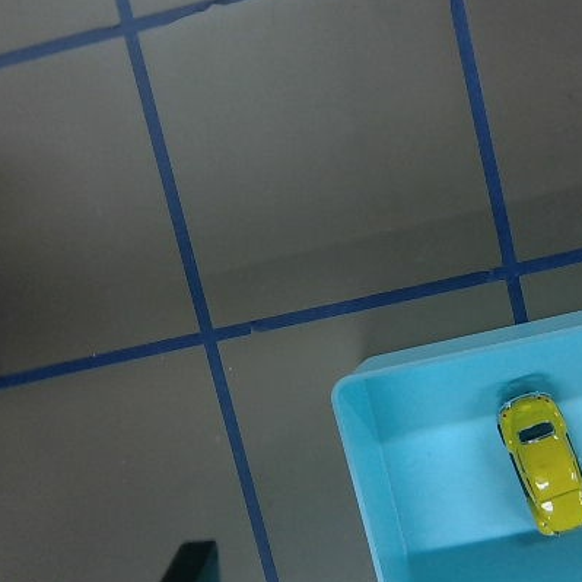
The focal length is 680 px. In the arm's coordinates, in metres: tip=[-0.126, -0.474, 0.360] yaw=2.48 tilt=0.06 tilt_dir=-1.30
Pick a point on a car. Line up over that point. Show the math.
Car: at (531, 425)
Spot straight below the gripper: (412, 370)
Offset right in the picture ≈ 0.086 m
Offset up in the picture ≈ -0.053 m
Picture right, in the arm's axes = (cos(yaw), sin(yaw)) = (cos(2.48), sin(2.48)) = (-0.789, 0.614)
Picture up, in the arm's axes = (-sin(yaw), cos(yaw)) = (-0.614, -0.789)
Move = offset right * picture right + offset up * picture up = 0.086 * (-0.789, 0.614) + (-0.053) * (-0.614, -0.789) = (-0.035, 0.095) m
Goal = tip + move = (-0.126, -0.474) + (-0.035, 0.095) = (-0.161, -0.379) m
Distance to move = sqrt((-0.035)^2 + 0.095^2) = 0.101 m
Lined up to begin with (within 0.02 m)? 0.101 >= 0.02, so no
